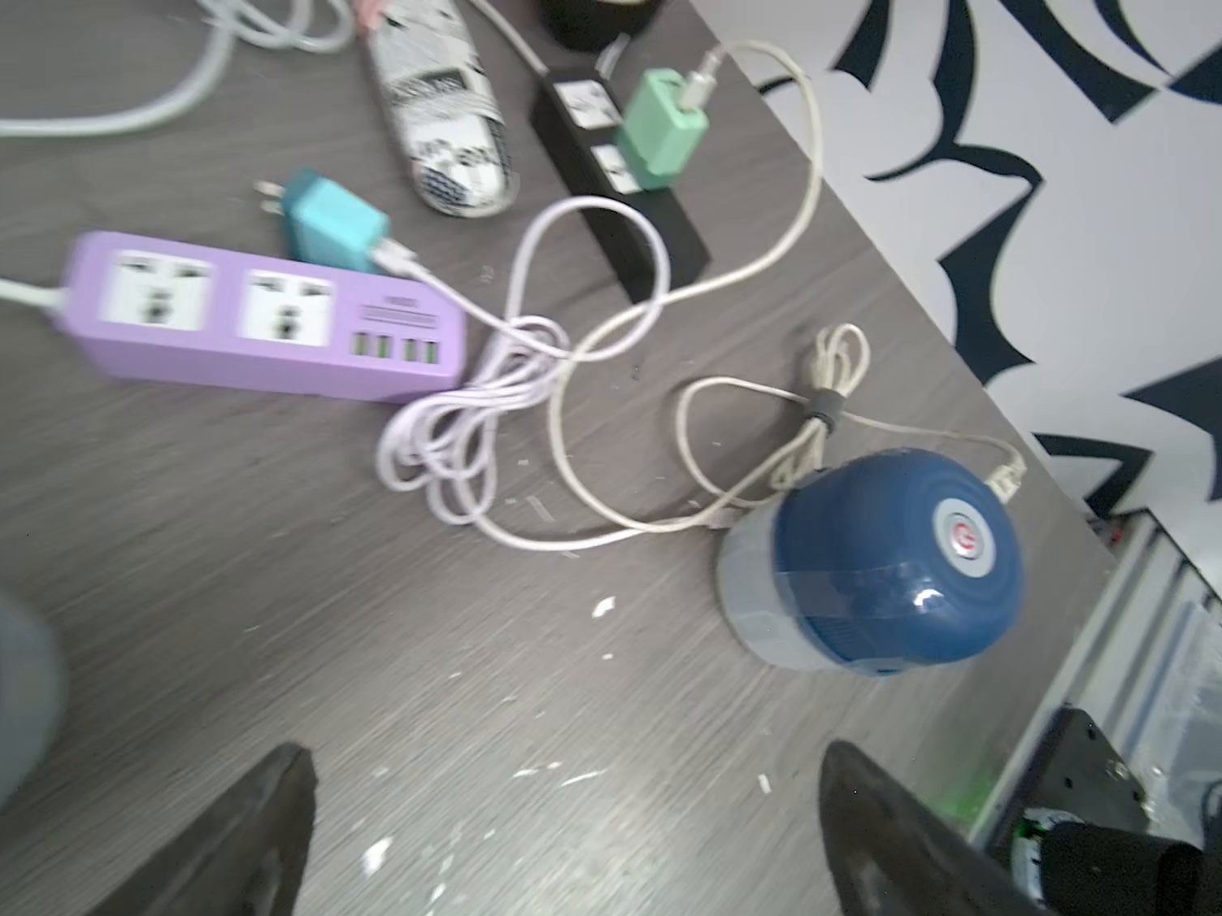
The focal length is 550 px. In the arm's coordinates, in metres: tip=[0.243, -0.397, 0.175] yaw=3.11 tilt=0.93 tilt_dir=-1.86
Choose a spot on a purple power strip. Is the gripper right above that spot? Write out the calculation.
Purple power strip: pixel (178, 313)
Where the gripper would land: (433, 749)
Error right in the image ≈ -0.123 m
Error up in the image ≈ 0.154 m
Image right, in the arm's axes = (cos(yaw), sin(yaw)) = (cos(3.11), sin(3.11)) = (-1.000, 0.032)
Image up, in the arm's axes = (-sin(yaw), cos(yaw)) = (-0.032, -1.000)
Move = error right * image right + error up * image up = -0.123 * (-1.000, 0.032) + 0.154 * (-0.032, -1.000) = (0.118, -0.158) m
Goal = tip + move = (0.243, -0.397) + (0.118, -0.158) = (0.361, -0.555) m
Distance to move = sqrt(0.118^2 + (-0.158)^2) = 0.197 m
Lined up (within 0.02 m)? 0.197 >= 0.02, so no
